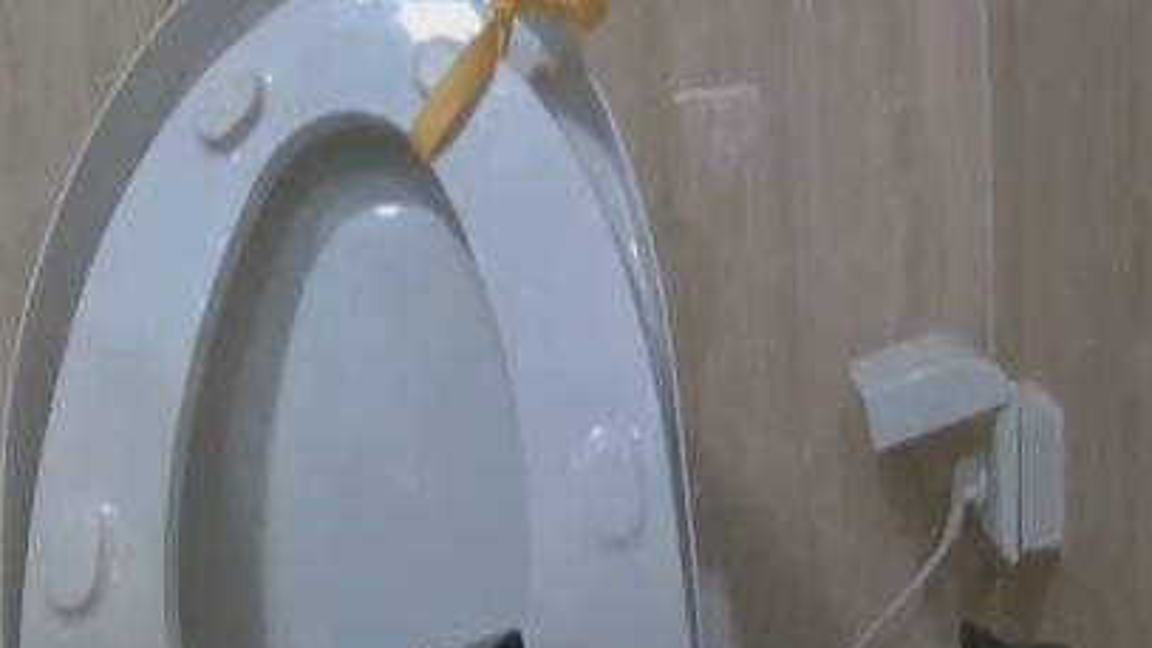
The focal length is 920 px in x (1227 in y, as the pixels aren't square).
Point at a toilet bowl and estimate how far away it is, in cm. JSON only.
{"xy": [341, 420], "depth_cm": 55.9}
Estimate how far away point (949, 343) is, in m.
0.742
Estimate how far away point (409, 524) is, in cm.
55.5
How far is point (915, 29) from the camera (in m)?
0.790
